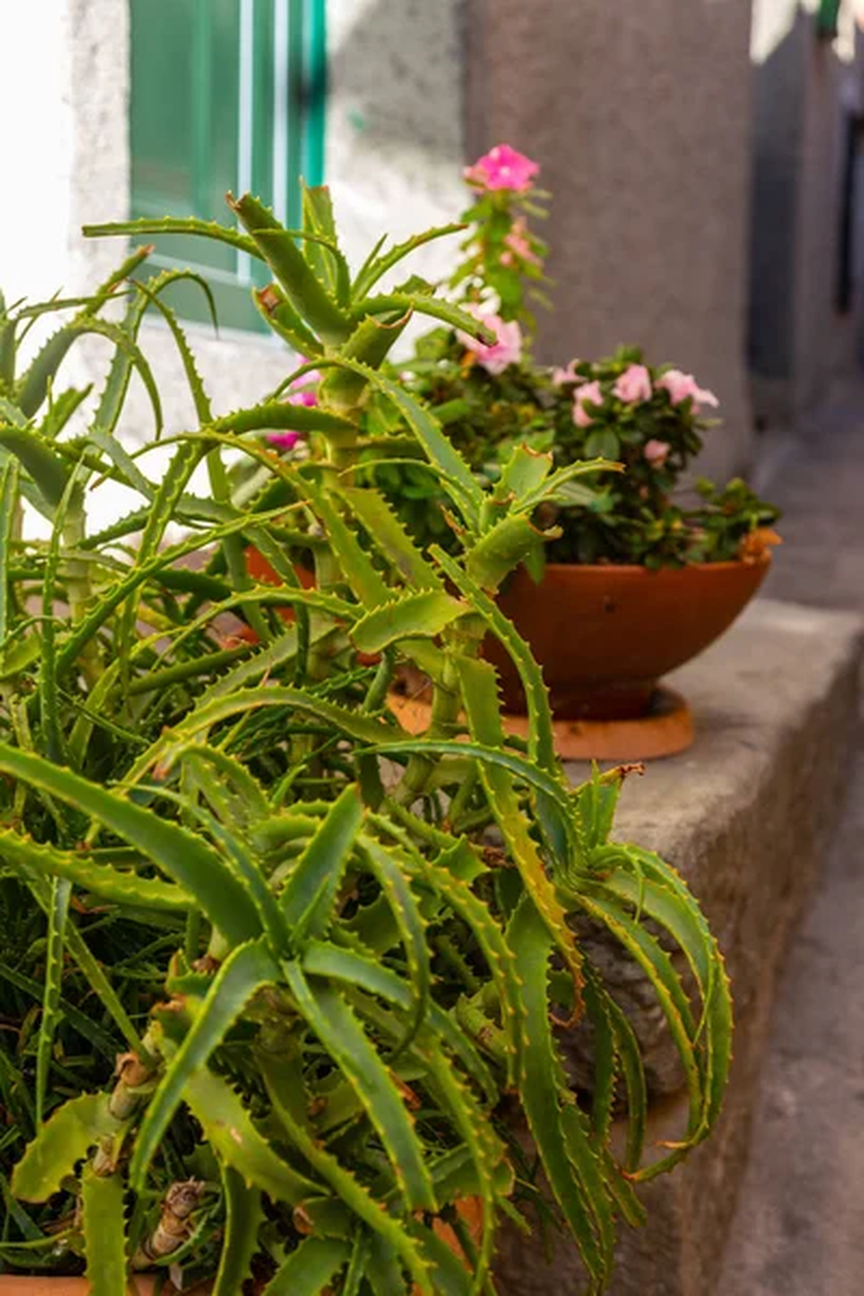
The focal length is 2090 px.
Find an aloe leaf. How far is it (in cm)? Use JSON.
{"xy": [556, 1104], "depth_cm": 118.1}
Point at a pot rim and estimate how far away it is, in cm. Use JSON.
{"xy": [655, 571], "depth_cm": 180.9}
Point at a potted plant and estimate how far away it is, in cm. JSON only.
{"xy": [605, 530], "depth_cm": 184.4}
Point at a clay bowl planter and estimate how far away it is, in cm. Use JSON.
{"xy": [618, 631], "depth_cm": 181.5}
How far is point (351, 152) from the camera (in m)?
2.46
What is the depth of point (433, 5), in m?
2.40
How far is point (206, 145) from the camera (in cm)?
227.3
